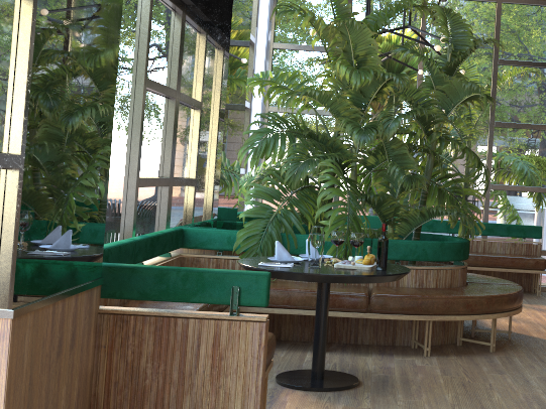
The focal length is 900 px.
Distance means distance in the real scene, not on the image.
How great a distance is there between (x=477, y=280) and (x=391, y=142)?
4.90 ft

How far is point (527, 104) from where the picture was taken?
1122 cm

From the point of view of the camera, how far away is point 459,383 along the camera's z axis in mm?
5920

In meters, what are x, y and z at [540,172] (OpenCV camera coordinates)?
(3.43, -0.40, 11.23)

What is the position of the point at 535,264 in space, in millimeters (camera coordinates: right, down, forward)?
(3167, 748, 10614)

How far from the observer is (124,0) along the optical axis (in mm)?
5982

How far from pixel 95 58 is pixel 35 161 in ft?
2.44

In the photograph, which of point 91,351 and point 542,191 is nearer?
point 91,351

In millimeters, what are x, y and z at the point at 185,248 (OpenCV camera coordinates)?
(-670, 339, 7337)

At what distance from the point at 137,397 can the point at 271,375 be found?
1.72m

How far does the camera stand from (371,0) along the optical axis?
11.4m

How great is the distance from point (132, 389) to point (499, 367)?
10.1 feet

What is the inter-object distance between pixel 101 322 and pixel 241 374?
695 millimetres

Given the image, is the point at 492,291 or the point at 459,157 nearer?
the point at 492,291

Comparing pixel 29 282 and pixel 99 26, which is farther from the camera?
pixel 99 26

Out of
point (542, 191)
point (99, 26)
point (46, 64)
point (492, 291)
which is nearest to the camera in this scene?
point (46, 64)

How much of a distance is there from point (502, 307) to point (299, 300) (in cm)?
161

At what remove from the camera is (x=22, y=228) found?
348cm

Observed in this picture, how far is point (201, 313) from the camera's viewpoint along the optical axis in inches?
174

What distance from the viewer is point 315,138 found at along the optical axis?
7919 mm

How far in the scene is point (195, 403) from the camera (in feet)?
14.5

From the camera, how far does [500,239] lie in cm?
1132

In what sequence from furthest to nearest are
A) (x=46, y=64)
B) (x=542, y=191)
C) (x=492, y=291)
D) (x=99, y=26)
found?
(x=542, y=191), (x=492, y=291), (x=99, y=26), (x=46, y=64)
